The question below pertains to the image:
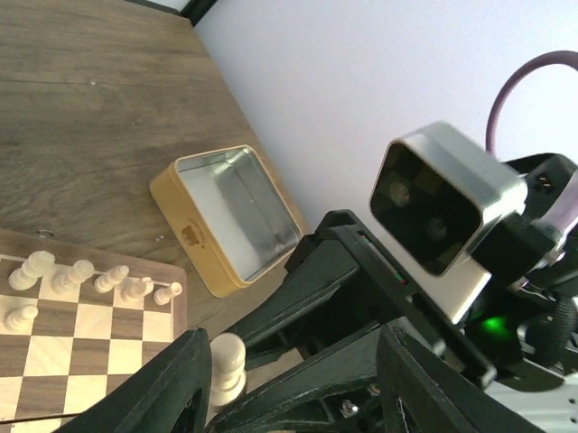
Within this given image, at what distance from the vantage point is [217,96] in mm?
674

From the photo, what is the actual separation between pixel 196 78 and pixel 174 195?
315mm

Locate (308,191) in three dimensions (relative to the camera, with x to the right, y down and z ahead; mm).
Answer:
(34, -60, 767)

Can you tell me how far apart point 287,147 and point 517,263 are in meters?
0.67

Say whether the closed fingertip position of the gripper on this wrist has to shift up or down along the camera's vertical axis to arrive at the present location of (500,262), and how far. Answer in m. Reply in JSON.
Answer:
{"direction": "up", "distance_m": 0.020}

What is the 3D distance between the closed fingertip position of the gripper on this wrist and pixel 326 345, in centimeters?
8.3

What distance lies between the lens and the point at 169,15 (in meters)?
0.67

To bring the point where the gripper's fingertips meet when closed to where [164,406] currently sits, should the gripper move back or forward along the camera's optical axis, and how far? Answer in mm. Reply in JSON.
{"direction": "back", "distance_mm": 32}

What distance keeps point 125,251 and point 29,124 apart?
0.548 ft

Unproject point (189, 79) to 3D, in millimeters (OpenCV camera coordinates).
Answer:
(-185, -250, 629)

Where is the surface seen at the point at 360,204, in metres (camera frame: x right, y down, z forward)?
(0.140, -0.031, 0.727)

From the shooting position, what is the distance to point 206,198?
52.8cm

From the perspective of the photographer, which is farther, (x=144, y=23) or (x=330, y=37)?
(x=330, y=37)

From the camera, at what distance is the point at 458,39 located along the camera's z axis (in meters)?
0.58

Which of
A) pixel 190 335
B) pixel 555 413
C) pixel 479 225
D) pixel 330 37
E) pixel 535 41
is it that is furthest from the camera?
pixel 330 37

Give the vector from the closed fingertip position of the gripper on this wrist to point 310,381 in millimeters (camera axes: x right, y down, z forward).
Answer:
(5, 20, 24)

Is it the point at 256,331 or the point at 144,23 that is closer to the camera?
the point at 256,331

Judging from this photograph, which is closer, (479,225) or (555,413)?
(479,225)

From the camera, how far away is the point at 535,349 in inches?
8.41

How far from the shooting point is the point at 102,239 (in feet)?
1.24

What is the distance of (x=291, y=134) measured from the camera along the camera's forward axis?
750 mm

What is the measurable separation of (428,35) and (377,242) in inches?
22.46

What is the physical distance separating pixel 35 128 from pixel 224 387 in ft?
1.31

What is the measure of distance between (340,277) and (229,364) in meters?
0.06

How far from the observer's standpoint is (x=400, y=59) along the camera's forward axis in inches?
24.68

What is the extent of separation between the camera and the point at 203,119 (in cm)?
60.9

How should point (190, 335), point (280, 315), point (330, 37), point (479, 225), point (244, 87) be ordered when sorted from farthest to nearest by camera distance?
point (244, 87), point (330, 37), point (280, 315), point (479, 225), point (190, 335)
